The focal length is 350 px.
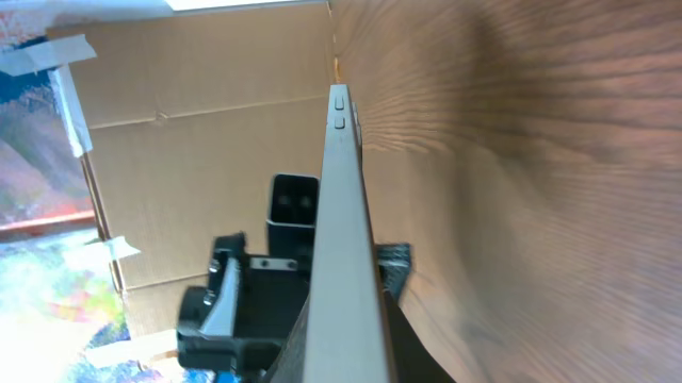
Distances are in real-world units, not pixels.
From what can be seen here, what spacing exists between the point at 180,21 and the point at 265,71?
204 mm

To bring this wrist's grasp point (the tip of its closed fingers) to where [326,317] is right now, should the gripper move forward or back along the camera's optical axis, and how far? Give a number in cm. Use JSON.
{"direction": "back", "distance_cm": 3.2}

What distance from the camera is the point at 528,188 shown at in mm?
261

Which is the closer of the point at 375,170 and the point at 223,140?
the point at 375,170

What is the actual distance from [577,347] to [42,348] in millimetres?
1084

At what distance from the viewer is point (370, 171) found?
0.689 meters

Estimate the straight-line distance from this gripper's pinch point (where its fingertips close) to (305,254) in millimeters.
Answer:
173

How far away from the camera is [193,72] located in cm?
75.9

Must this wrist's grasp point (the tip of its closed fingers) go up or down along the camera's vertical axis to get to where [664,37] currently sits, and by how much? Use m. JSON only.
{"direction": "up", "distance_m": 0.104}

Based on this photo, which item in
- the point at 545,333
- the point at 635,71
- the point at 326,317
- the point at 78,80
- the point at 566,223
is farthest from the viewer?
the point at 78,80

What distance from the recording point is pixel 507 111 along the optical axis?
26.9 centimetres

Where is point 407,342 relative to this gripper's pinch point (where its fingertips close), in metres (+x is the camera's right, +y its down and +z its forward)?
(0.014, -0.005, -0.027)

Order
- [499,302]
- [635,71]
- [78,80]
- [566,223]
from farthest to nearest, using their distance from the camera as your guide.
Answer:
1. [78,80]
2. [499,302]
3. [566,223]
4. [635,71]

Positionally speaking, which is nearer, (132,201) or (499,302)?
(499,302)

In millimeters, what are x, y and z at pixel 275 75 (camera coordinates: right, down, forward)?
(-142, -262, 786)

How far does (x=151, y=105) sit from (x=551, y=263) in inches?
31.37

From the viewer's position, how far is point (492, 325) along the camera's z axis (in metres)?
0.341

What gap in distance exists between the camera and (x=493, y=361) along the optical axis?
350 mm

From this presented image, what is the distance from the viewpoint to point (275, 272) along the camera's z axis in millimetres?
251

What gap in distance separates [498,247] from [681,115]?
177mm

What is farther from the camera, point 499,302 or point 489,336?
point 489,336

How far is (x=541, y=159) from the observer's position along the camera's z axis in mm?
242

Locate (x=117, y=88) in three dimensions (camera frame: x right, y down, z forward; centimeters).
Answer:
(-47.6, -21.9, 74.1)

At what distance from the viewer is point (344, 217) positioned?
0.088m

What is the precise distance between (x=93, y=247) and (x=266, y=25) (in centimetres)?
64.8

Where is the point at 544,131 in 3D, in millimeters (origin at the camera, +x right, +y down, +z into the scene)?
(142, -40, 236)

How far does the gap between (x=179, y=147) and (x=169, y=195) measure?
11.4 cm
